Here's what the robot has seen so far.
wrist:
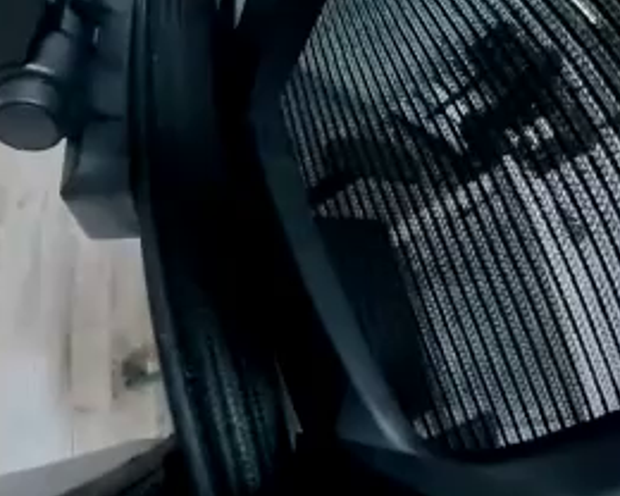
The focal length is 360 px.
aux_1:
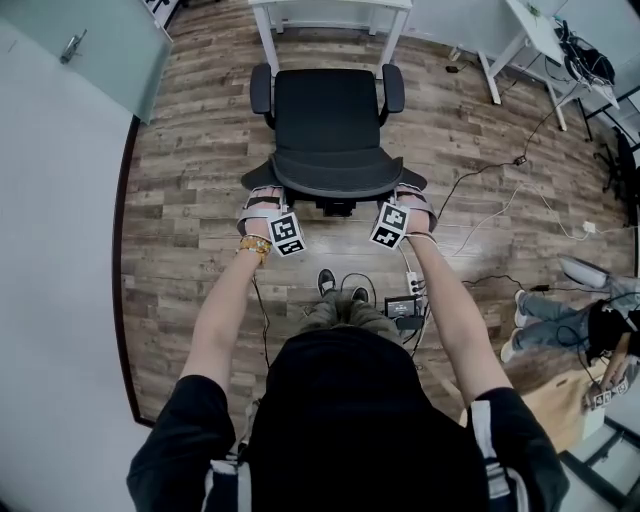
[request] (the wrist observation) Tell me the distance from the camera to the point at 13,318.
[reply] It's roughly 687 mm from the lens.
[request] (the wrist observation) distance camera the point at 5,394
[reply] It's about 612 mm away.
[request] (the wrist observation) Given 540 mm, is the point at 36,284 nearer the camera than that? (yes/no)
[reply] no
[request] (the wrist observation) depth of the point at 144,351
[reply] About 877 mm.
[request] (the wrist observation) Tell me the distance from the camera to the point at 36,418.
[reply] Looks like 640 mm.
